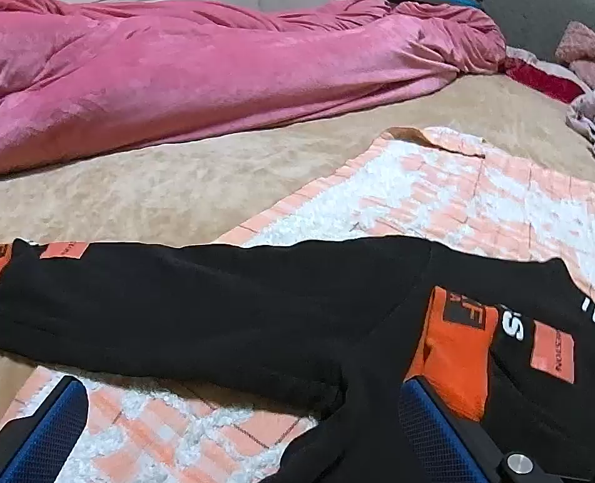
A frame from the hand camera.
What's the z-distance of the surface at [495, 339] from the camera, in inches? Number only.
8.8
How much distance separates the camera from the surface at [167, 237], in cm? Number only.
32.5
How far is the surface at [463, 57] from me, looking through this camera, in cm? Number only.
112.6
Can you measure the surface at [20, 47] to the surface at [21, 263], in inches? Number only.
15.6
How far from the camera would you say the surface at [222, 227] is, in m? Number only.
0.338
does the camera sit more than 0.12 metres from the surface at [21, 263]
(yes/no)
Yes.
